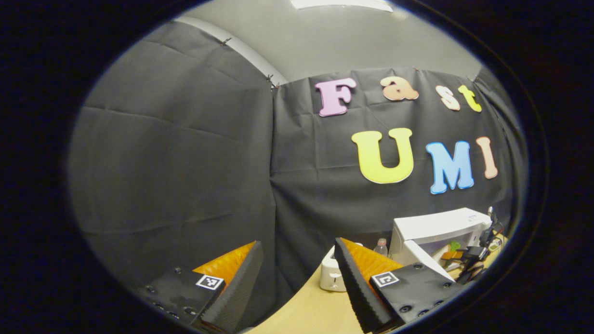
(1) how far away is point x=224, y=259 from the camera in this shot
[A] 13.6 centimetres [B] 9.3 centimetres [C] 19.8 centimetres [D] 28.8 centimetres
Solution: B
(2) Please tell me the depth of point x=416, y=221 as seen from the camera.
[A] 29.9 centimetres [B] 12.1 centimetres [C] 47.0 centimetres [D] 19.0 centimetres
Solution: C
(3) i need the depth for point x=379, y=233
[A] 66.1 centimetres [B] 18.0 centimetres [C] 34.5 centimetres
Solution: A
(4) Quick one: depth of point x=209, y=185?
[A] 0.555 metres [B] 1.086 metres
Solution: A
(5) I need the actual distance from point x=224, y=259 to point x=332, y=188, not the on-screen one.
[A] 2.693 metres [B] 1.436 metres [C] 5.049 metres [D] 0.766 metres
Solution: D
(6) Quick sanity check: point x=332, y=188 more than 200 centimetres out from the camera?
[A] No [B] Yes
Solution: A
